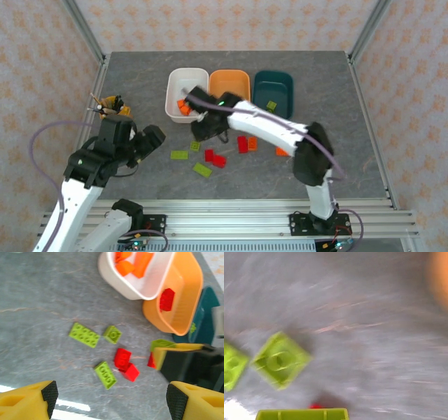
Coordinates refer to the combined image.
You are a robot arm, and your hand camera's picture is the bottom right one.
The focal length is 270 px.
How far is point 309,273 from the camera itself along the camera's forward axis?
223 millimetres

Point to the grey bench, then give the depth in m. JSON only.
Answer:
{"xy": [390, 354], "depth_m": 0.220}

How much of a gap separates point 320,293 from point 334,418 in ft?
0.469

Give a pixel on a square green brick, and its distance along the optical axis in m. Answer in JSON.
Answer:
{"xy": [281, 359], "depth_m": 0.205}

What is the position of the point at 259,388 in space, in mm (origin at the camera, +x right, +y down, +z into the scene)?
(-65, 45, 225)

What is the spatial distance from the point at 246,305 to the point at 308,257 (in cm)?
6.4

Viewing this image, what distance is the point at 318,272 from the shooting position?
0.223m

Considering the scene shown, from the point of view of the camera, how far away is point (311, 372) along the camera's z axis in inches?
8.77

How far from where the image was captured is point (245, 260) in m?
0.225

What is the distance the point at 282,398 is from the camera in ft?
0.734

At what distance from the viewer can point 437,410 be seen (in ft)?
0.717

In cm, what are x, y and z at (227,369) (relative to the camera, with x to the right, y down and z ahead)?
(-9.0, 2.8, 21.6)

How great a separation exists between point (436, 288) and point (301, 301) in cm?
10.4

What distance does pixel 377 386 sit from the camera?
0.221 meters

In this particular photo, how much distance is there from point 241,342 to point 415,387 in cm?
14.6

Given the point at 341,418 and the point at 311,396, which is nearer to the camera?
the point at 341,418

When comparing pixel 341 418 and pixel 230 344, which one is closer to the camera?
pixel 341 418

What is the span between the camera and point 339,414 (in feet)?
0.311

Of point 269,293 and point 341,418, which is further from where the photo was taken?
point 269,293
